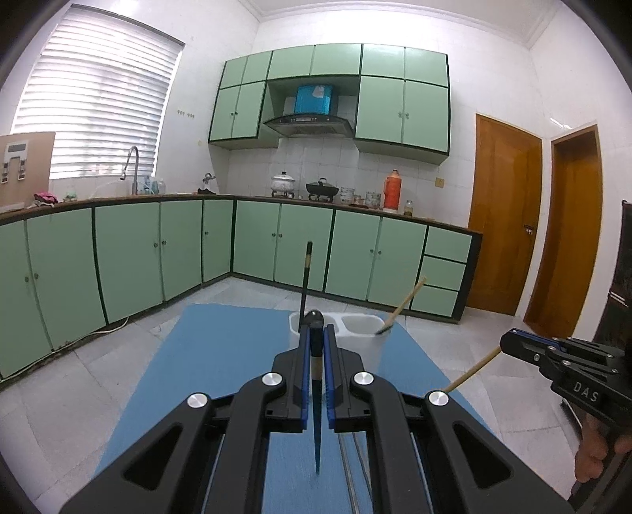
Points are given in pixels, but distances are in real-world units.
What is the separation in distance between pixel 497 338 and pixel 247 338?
197.8cm

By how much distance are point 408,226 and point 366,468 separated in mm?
1669

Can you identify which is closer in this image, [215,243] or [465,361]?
[465,361]

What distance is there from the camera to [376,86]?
5.013 ft

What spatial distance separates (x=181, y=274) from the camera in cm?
156.5

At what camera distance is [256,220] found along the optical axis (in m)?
2.027

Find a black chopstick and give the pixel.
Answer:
[316, 427]

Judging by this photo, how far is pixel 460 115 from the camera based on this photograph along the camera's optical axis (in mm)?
1708

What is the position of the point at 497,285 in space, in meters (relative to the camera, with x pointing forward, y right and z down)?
(2.006, 1.871, 0.162)

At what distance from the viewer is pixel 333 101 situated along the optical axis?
75.68 inches

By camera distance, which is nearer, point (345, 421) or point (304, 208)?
point (345, 421)

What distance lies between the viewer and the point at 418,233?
1659 millimetres

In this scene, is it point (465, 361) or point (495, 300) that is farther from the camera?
point (495, 300)

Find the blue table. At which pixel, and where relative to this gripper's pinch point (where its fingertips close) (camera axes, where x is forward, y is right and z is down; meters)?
(221,380), offset (0.216, -0.155, 0.145)

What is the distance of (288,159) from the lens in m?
2.331

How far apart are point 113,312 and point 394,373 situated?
1473 millimetres

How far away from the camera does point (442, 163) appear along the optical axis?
1903 millimetres

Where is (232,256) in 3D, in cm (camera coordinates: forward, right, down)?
(218.6, -79.1, -13.1)

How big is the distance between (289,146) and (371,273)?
5.121 feet
